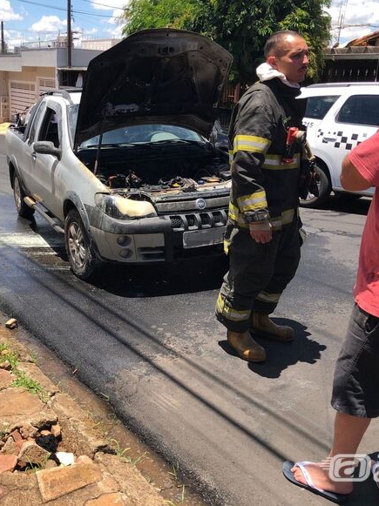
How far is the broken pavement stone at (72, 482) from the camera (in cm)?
248.4
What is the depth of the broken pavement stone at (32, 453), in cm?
268.2
